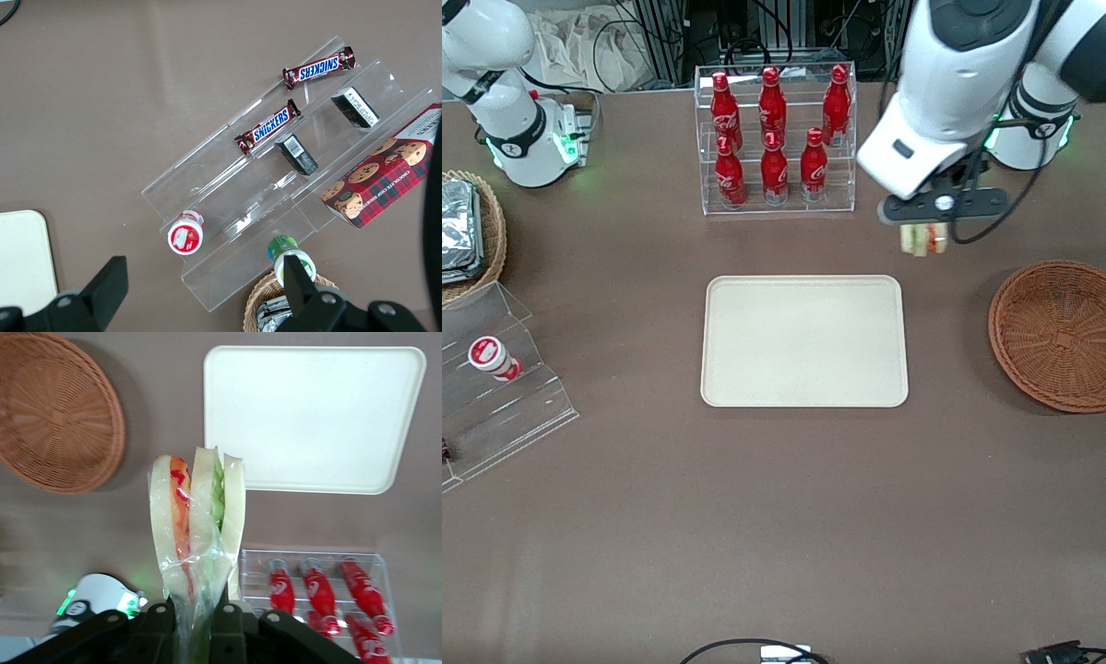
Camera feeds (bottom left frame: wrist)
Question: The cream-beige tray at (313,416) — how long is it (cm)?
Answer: It comes to about 38.7cm.

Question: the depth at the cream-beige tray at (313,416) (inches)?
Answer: The camera is 19.9in from the cream-beige tray at (313,416).

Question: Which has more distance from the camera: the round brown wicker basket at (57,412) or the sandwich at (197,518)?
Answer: The round brown wicker basket is the more distant one.

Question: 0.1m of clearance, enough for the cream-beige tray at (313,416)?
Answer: no

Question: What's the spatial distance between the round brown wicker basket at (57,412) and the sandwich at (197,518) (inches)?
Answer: Best guess: 20.9in.

